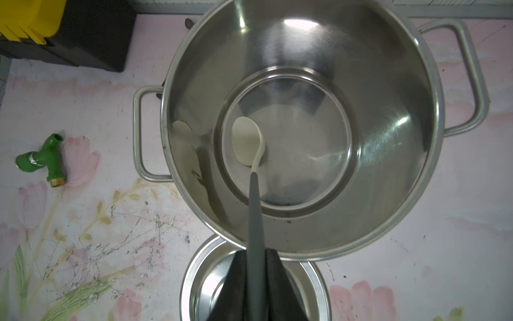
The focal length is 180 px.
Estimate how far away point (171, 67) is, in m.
0.19
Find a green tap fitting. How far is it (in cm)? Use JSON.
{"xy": [44, 158], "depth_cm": 37.6}
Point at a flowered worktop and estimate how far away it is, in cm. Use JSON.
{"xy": [111, 222], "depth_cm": 36.9}
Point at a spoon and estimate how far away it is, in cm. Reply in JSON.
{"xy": [254, 194], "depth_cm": 13.5}
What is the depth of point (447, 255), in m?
0.29
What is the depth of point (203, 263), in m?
0.33
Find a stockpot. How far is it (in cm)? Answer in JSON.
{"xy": [388, 138], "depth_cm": 22.1}
